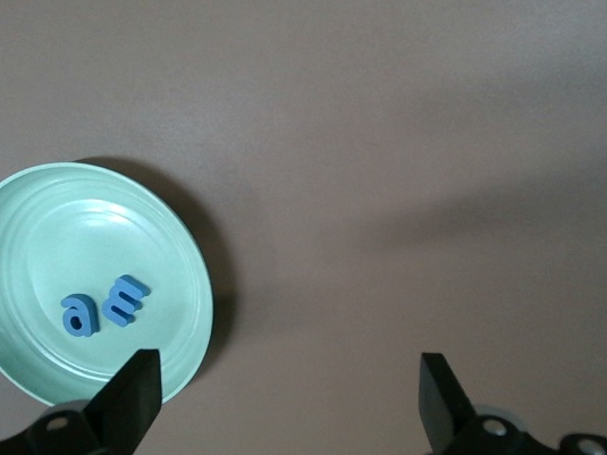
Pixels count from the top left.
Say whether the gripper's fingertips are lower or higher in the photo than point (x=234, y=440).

The gripper's fingertips are higher in the photo.

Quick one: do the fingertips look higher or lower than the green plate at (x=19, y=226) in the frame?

The fingertips are lower in the frame.

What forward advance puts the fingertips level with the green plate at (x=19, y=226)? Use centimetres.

It's 17.5 centimetres.

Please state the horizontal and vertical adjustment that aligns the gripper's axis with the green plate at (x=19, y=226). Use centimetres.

Move the gripper 22.1 centimetres to the left and 3.3 centimetres up.

